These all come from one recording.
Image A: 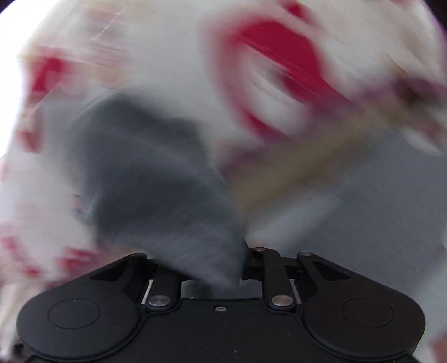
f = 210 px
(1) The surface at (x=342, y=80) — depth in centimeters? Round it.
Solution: ~25 centimeters
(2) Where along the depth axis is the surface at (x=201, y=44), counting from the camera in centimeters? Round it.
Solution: ~24 centimeters
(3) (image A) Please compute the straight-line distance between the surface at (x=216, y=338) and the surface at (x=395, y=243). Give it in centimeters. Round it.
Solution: ~22 centimeters
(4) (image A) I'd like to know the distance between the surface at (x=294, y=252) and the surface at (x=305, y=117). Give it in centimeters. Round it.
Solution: ~19 centimeters
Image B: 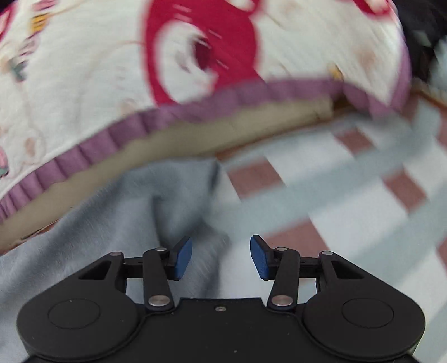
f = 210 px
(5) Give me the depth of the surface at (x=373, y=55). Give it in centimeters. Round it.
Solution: ~22 centimeters
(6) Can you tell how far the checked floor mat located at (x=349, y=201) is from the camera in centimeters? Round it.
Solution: ~24 centimeters
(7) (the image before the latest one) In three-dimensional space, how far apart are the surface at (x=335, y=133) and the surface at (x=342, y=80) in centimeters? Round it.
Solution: ~9 centimeters
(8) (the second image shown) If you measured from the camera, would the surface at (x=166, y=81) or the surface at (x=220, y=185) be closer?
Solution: The surface at (x=166, y=81)
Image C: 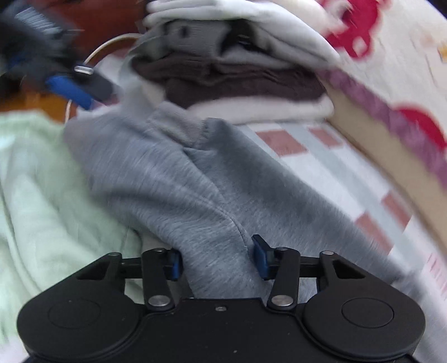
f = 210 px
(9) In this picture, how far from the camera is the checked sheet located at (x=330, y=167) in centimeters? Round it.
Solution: ~30 centimeters
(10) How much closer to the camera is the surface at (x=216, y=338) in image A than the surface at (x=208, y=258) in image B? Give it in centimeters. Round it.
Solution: 17 centimeters
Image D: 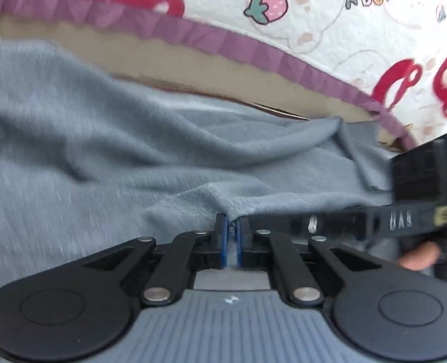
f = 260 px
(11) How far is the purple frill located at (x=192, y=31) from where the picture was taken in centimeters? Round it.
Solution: ~37 centimeters
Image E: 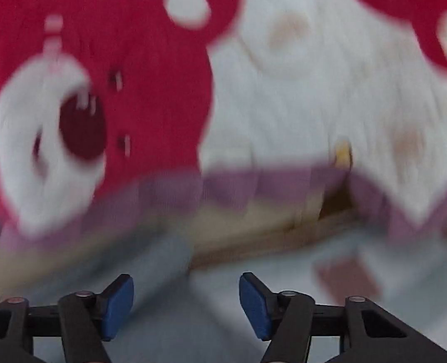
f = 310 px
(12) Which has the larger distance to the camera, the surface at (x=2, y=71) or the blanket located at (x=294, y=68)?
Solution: The blanket located at (x=294, y=68)
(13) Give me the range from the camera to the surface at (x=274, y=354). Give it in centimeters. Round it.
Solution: ~6 centimeters
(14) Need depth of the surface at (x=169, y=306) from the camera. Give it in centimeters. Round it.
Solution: ~25 centimeters
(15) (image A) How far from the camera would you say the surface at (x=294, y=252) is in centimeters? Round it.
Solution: ~25 centimeters
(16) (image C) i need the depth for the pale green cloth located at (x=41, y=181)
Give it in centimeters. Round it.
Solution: ~18 centimeters
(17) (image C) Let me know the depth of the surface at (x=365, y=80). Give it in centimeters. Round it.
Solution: ~32 centimeters
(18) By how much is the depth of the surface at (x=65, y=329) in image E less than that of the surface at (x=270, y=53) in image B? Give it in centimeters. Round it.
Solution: 20 centimeters
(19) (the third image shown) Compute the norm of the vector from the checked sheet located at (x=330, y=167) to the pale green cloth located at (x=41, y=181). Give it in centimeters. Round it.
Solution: ~41 centimeters
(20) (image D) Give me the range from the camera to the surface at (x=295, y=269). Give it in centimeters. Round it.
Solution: ~7 centimeters
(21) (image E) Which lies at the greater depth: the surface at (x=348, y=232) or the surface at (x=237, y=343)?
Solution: The surface at (x=348, y=232)
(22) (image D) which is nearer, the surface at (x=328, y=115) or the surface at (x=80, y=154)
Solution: The surface at (x=80, y=154)
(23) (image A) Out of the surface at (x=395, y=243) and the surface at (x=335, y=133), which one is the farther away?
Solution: The surface at (x=335, y=133)
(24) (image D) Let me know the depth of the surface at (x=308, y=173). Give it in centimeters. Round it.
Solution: ~42 centimeters
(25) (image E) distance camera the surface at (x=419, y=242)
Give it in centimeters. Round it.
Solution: ~35 centimeters
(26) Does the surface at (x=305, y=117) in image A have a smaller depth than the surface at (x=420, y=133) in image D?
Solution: Yes
